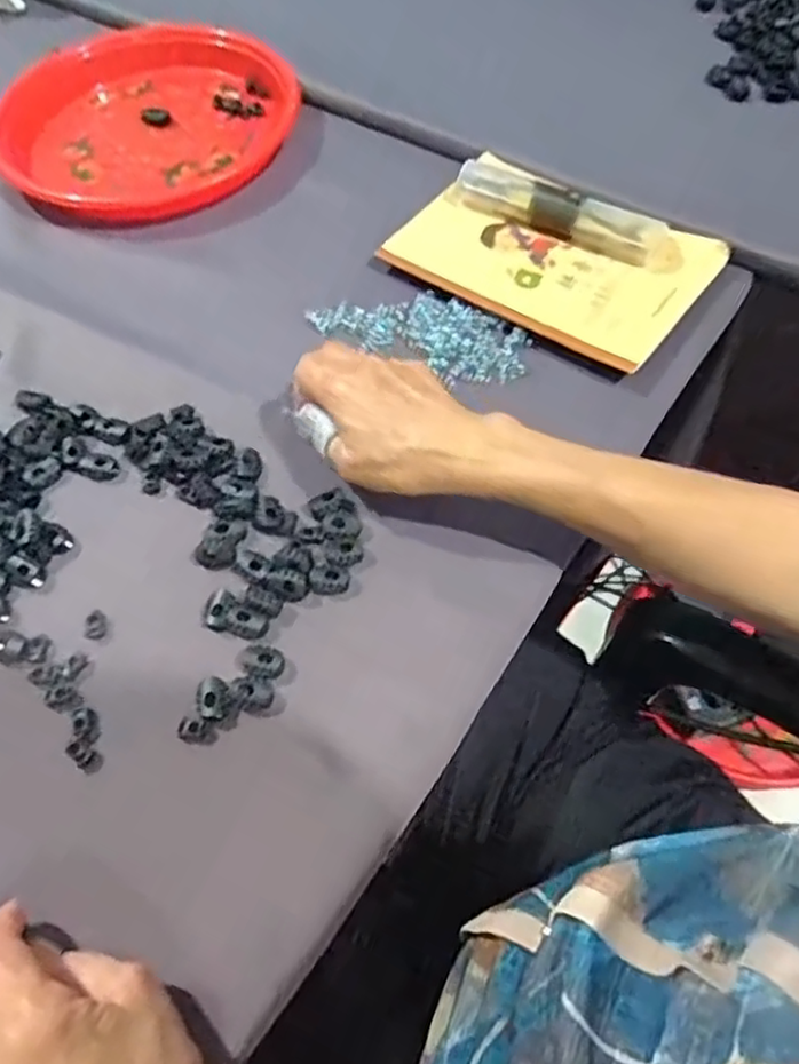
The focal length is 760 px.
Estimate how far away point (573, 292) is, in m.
0.529
